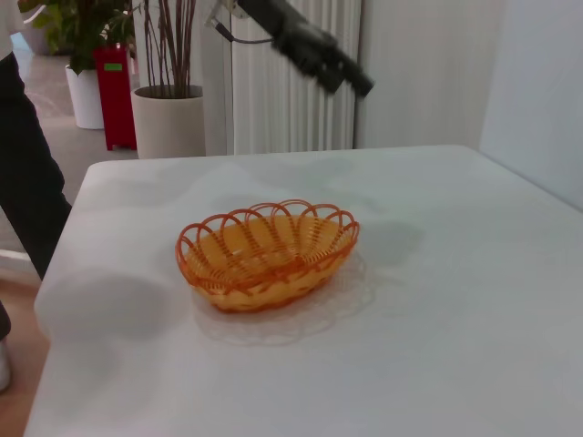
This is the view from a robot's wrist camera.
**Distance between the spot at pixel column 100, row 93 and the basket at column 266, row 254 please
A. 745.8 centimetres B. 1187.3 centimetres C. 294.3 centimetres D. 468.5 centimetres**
C

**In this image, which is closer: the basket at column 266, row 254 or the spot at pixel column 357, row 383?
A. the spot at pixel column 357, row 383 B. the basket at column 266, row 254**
A

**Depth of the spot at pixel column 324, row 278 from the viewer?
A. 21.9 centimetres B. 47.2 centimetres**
B

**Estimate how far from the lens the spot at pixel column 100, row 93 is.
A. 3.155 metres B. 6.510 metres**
A

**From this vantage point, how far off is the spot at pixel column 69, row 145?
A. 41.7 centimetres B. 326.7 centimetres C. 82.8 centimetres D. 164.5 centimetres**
B

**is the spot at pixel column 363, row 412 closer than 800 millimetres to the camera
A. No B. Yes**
B

